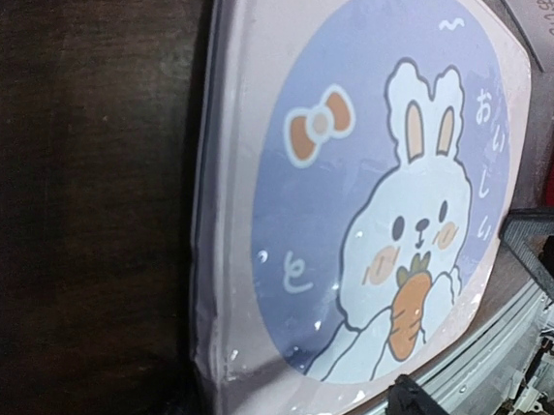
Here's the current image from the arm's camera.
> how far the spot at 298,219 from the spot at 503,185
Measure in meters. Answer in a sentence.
The vector from the spot at 298,219 to the spot at 503,185 has a length of 0.150 m.
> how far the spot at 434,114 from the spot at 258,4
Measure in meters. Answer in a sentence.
The vector from the spot at 434,114 to the spot at 258,4 has a length of 0.076 m.
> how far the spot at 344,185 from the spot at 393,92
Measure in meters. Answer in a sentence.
The vector from the spot at 344,185 to the spot at 393,92 has a length of 0.034 m.
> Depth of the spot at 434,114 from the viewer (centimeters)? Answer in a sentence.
The spot at 434,114 appears at a camera distance of 10.6 cm.
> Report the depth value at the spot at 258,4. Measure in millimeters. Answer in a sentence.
The z-distance from the camera to the spot at 258,4 is 63 mm.
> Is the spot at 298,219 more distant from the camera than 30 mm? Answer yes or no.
yes
